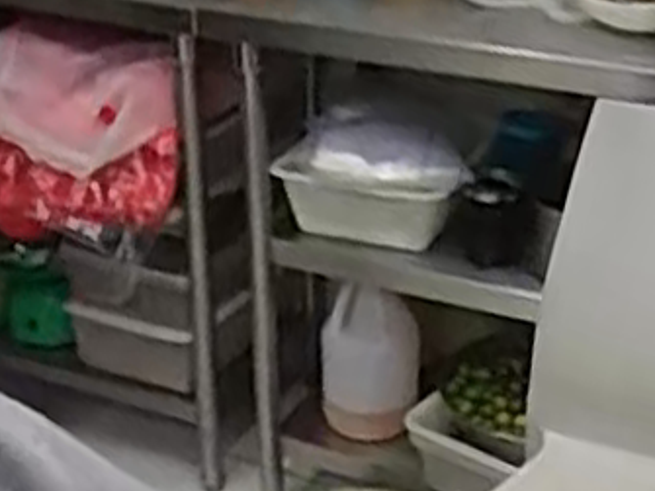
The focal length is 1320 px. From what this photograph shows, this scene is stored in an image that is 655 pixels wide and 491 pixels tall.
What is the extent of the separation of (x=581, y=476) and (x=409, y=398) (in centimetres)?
44.8

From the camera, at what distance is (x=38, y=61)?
1875 millimetres

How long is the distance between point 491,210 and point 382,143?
177 mm

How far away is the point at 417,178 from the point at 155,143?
14.39 inches

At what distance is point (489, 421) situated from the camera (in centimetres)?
182.2

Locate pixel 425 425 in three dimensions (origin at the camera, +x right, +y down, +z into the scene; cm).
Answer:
(13.6, 25.0, 182.2)

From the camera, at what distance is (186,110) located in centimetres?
180.4

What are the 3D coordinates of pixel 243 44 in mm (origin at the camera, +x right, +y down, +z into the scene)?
(-107, -258, 1712)

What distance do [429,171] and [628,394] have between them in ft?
1.24

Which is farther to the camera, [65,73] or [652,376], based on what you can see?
[65,73]

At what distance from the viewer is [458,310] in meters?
1.77

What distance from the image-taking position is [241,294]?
1.85 metres

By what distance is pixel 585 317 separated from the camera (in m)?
1.64

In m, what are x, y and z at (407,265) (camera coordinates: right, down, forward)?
(0.110, 0.027, 1.808)

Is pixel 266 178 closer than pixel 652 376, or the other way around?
pixel 652 376

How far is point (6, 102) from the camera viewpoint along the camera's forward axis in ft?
6.07

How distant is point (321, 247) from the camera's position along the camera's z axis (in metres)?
1.87

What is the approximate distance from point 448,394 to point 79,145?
61.5 centimetres

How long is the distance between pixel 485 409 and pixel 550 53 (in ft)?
1.83

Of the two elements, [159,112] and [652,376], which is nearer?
[652,376]

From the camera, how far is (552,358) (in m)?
1.70
